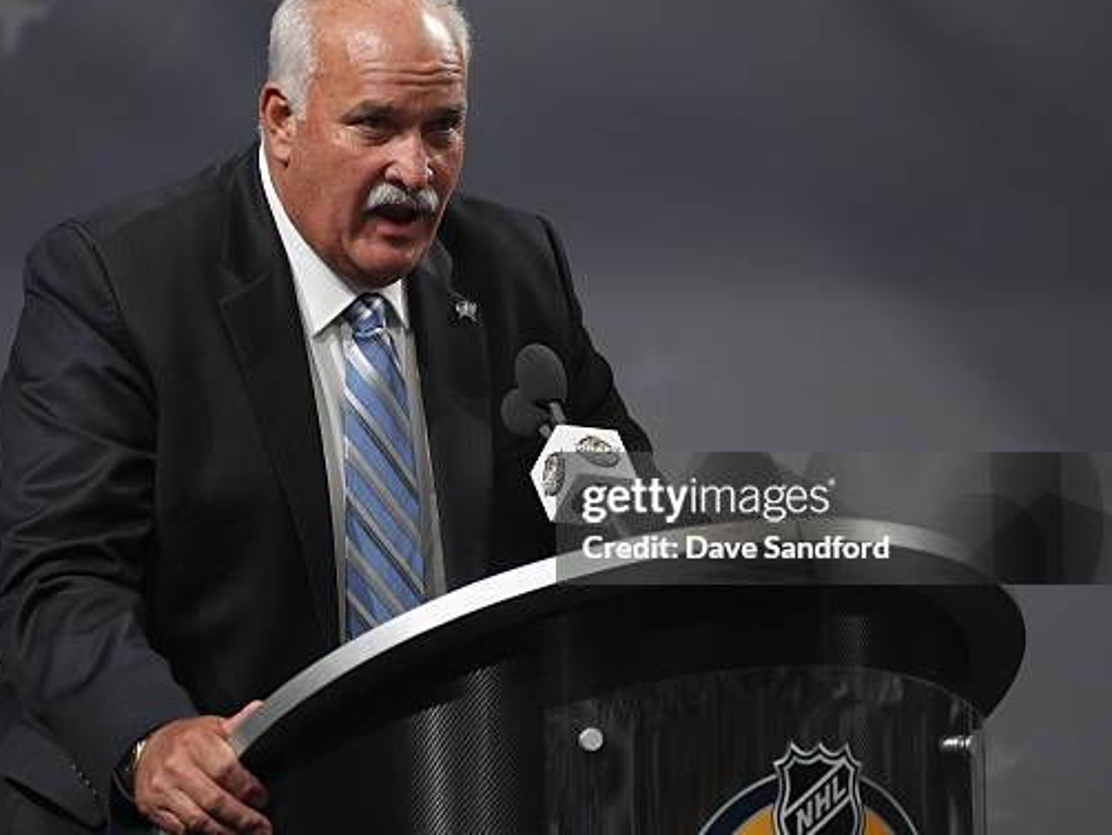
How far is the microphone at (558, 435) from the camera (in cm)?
499.6
